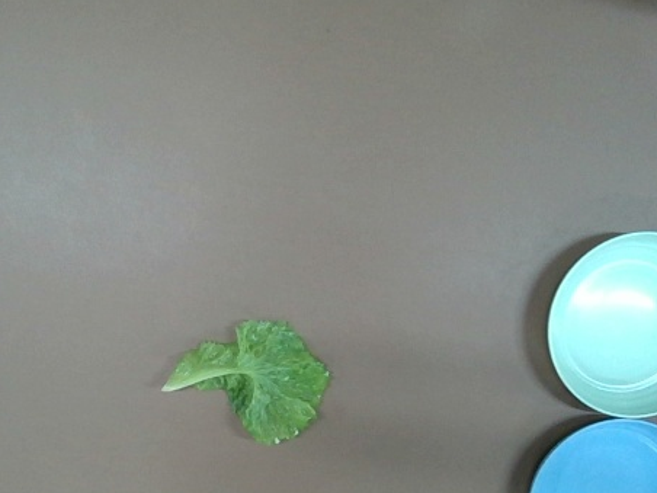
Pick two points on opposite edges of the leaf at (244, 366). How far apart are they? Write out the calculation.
Actual size: about 14.2 cm
Opposite edges: (201, 343), (318, 406)
Size in pixels = sqrt((318 - 201)^2 + (406 - 343)^2) = 133 px
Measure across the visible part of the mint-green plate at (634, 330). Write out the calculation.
Actual size: about 19.7 cm
Opposite edges: (633, 233), (633, 416)
Size in pixels = 416 - 233 = 183 px
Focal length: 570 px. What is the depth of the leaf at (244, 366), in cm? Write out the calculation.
Depth = focal length * actual size / size in pixels = 570 * 14.2 / 133 = 60.9 cm
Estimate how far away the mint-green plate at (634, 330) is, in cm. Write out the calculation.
Depth = focal length * actual size / size in pixels = 570 * 19.7 / 183 = 61.4 cm
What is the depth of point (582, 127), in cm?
59.2
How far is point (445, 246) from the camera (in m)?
0.603
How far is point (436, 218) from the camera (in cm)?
59.9
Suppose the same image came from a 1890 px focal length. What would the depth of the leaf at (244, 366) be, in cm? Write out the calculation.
Depth = focal length * actual size / size in pixels = 1890 * 14.2 / 133 = 201.8 cm
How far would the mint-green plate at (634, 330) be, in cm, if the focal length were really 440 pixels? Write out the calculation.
Depth = focal length * actual size / size in pixels = 440 * 19.7 / 183 = 47.4 cm
